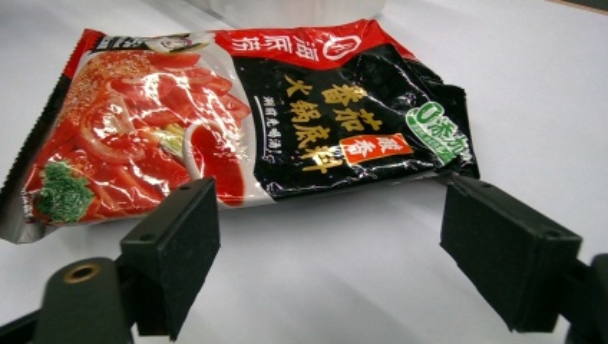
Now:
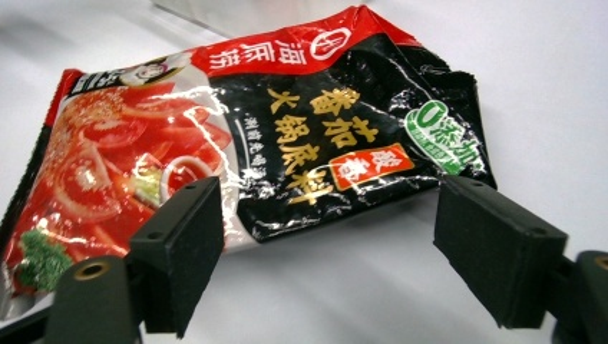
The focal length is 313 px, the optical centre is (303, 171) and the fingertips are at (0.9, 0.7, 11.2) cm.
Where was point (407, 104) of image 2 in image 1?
[409, 103]
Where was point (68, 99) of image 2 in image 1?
[92, 54]
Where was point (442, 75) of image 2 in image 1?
[438, 86]
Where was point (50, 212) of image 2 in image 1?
[76, 149]
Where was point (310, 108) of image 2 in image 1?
[321, 97]
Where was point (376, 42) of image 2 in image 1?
[384, 50]
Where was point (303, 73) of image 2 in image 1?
[316, 68]
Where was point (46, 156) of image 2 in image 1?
[67, 102]
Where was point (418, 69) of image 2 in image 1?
[418, 77]
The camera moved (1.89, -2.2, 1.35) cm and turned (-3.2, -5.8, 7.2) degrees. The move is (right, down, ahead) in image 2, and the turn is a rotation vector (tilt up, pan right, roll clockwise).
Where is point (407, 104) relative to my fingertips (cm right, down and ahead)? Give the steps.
In image 1: (409, 103)
Lens distortion: small
Corrected for the turn = (409, 103) rotated by (3.2, 5.8, -7.2) degrees = (436, 66)
Disparity in y = 66 - 104 = -38 px
Pixels from centre = 66 - 171 = -105 px
Depth = (focal length * move down - pixels from centre * move ahead) / disparity = (313 * (-2.2) - (-105) * 1.35) / (-38) = (-688.6 - (-141.75)) / (-38) = -546.85 / (-38) = 14.4 cm
Right of the camera = (x - centre x) * depth / focal length = (407 - 303) * 14.4 / 313 = 4.8 cm
Down from the camera = (y - centre y) * depth / focal length = (104 - 171) * 14.4 / 313 = -3.1 cm
Offset = (right, down, depth) - fingertips = (4.8, -3.1, 14.4) - (0.9, 0.7, 11.2) = (3.9, -3.8, 3.2) cm
Would closing now pinch that exact spot? no
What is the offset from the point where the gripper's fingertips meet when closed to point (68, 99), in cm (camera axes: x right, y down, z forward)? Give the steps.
In image 1: (92, 54)
Lens distortion: small
Corrected for the turn = (92, 54) rotated by (3.2, 5.8, -7.2) degrees = (119, 66)
Disparity in x = 119 - 68 = 51 px
Pixels from centre = 119 - 303 = -184 px
Depth = (focal length * move right - pixels from centre * move ahead) / disparity = (313 * 1.89 - (-184) * 1.35) / 51 = (591.57 - (-248.4)) / 51 = 839.97 / 51 = 16.5 cm
Right of the camera ~ -12.6 cm
Down from the camera ~ -3.9 cm
Offset = (right, down, depth) - fingertips = (-12.6, -3.9, 16.5) - (0.9, 0.7, 11.2) = (-13.5, -4.6, 5.3) cm
Would closing now pinch that exact spot? no
